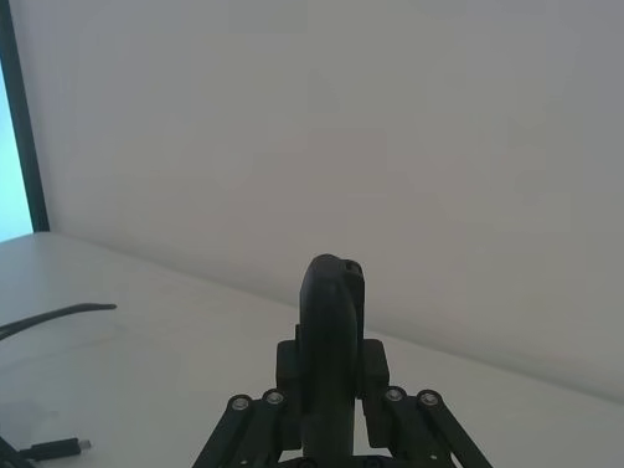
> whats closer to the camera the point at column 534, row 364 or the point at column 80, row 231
The point at column 534, row 364.
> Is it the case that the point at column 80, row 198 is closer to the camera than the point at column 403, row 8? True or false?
False.
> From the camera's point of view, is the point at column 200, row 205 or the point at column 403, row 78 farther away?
The point at column 200, row 205.
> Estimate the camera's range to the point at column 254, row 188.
Approximately 21.1 inches.
